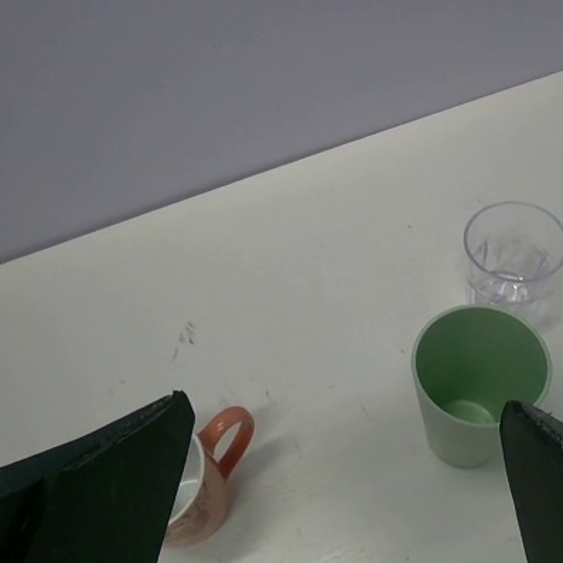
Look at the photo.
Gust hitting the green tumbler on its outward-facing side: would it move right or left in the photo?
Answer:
left
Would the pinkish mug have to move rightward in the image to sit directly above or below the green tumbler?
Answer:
yes
